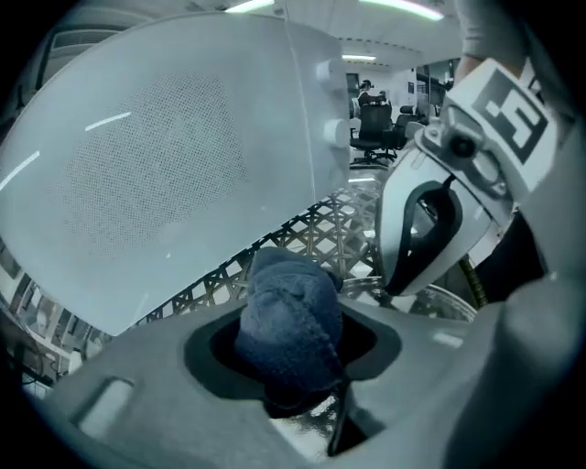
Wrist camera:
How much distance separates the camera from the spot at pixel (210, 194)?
11.2 cm
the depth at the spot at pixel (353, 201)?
25.4 cm
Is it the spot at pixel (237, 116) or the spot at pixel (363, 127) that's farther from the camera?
The spot at pixel (363, 127)
